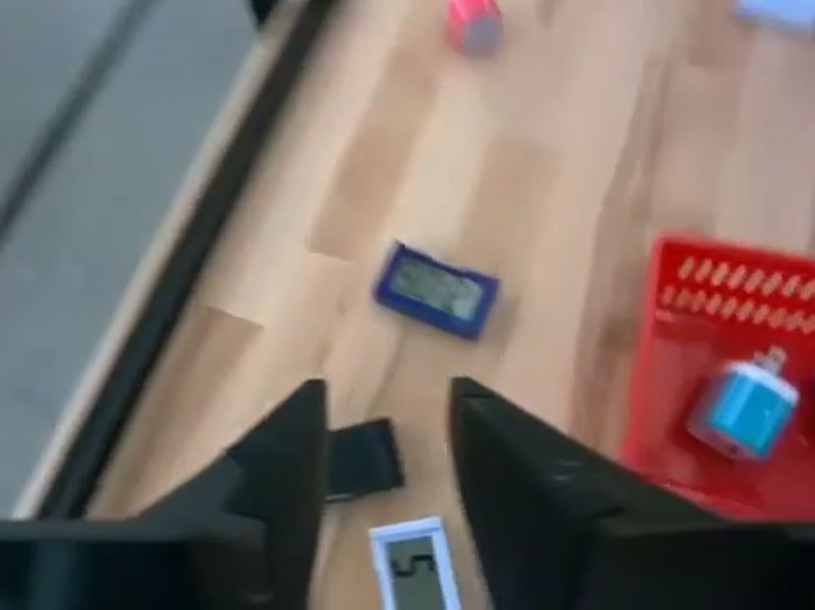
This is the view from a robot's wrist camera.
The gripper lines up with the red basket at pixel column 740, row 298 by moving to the right.
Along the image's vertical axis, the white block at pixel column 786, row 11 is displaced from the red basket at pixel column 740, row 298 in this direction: up.
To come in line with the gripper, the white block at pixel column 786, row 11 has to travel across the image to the left.
